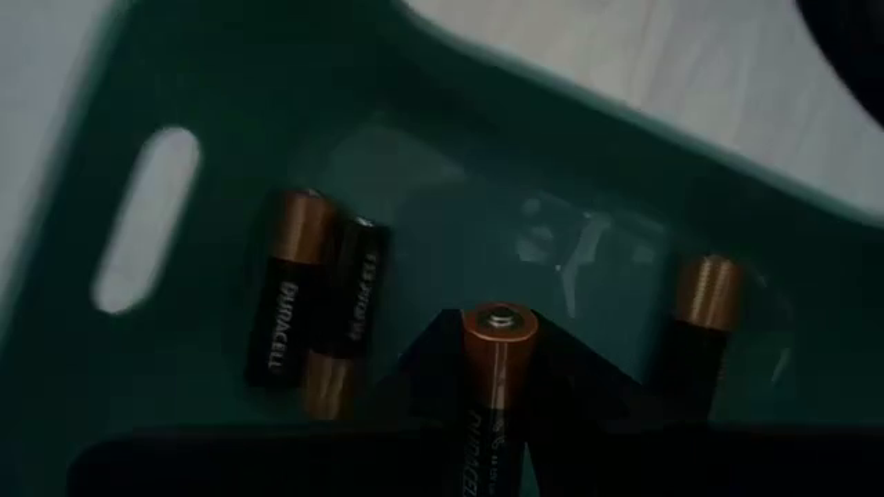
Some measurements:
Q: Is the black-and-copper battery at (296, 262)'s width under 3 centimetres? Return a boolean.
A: True
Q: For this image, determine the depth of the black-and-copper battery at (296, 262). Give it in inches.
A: 4.1 inches.
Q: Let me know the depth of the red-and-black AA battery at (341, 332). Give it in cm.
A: 10.7 centimetres.
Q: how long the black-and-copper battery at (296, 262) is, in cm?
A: 4.7 centimetres.
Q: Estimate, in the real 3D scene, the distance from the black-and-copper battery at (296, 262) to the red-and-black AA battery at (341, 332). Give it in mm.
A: 20 millimetres.
